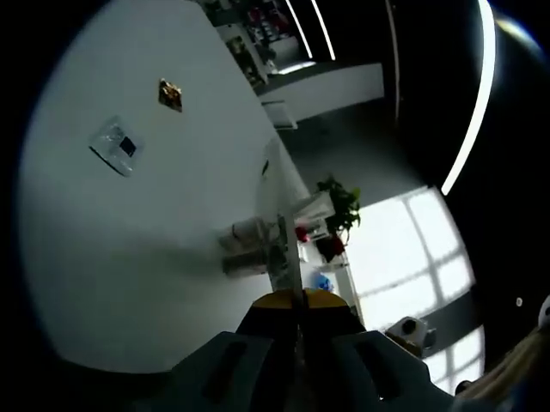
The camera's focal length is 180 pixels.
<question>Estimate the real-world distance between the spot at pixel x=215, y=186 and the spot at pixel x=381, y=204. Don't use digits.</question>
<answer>Two hundred fifty centimetres.</answer>
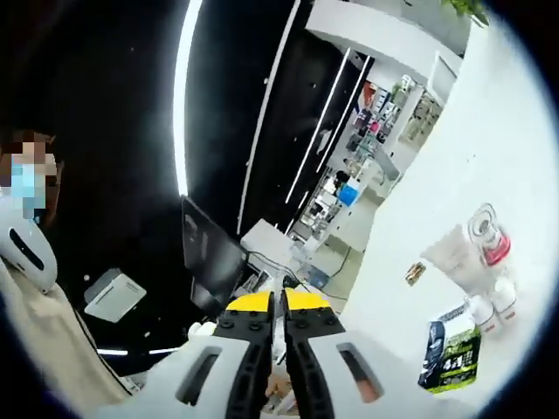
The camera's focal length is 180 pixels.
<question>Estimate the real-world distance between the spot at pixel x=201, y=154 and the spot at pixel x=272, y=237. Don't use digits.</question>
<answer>Three hundred four centimetres.</answer>
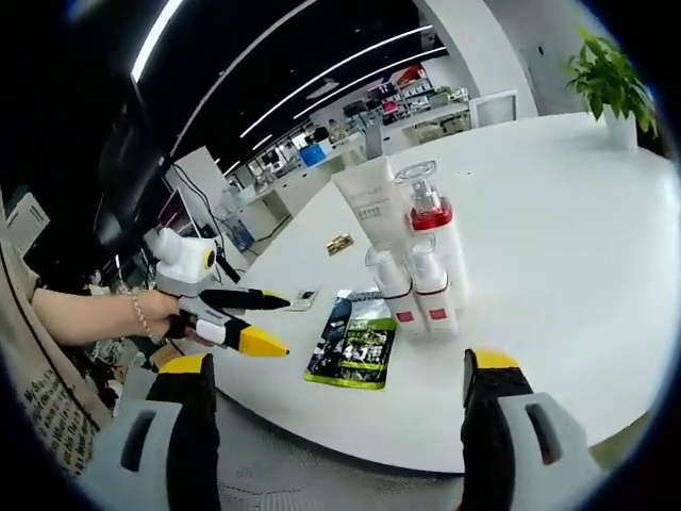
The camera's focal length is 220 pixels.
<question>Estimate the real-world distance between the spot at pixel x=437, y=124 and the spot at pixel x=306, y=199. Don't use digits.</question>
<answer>Two hundred seventy-five centimetres.</answer>
